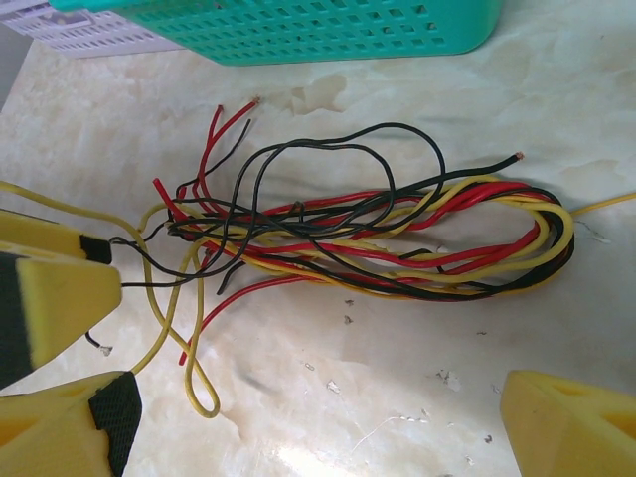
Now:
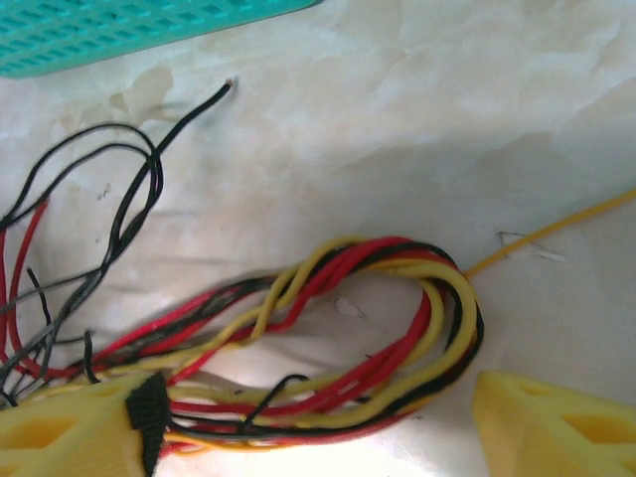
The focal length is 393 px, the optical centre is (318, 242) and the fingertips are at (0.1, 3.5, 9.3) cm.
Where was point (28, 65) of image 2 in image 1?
[233, 57]
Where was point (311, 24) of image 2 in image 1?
[460, 65]
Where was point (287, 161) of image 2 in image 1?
[422, 151]
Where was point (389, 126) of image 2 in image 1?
[501, 140]
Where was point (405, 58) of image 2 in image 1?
[524, 98]
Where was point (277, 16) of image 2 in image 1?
[436, 56]
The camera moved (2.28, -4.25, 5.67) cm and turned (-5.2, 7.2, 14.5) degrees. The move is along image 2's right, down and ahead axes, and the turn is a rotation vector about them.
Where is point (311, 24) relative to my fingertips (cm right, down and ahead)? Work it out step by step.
Match in image 1: (460, 65)
Lens distortion: small
With the camera's turn undone = (460, 65) rotated by (5.2, -7.2, -14.5) degrees = (359, 2)
Parallax in x = 359 − 311 = 48 px
Pixels from centre = 359 − 318 = 41 px
Depth = (focal length × move right − pixels from centre × move ahead) ÷ parallax = (393 × 2.28 − 41 × 5.67) ÷ 48 = (896.04 − 232.47) ÷ 48 = 663.57 ÷ 48 = 13.8 cm
Right of the camera ≈ -0.2 cm
Down from the camera ≈ -7.8 cm
Offset = (right, down, depth) − fingertips = (-0.2, -7.8, 13.8) − (0.1, 3.5, 9.3) = (-0.3, -11.3, 4.5) cm
Between the fingers? no
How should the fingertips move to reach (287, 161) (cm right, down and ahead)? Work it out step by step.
Match in image 1: (422, 151)
Lens distortion: small
With the camera's turn undone = (422, 151) rotated by (5.2, -7.2, -14.5) degrees = (343, 98)
Parallax in y = 98 − 161 = -63 px
Pixels from centre = 98 − 242 = -144 px
Depth = (focal length × move down − pixels from centre × move ahead) ÷ parallax = (393 × (-4.25) − (-144) × 5.67) ÷ (-63) = (-1670.25 − (-816.48)) ÷ (-63) = -853.77 ÷ (-63) = 13.6 cm
Right of the camera = (x − centre x) × depth ÷ focal length = (287 − 318) × 13.6 ÷ 393 = -1.1 cm
Down from the camera = (y − centre y) × depth ÷ focal length = (161 − 242) × 13.6 ÷ 393 = -2.8 cm
Offset = (right, down, depth) − fingertips = (-1.1, -2.8, 13.6) − (0.1, 3.5, 9.3) = (-1.2, -6.3, 4.3) cm
Between the fingers? no
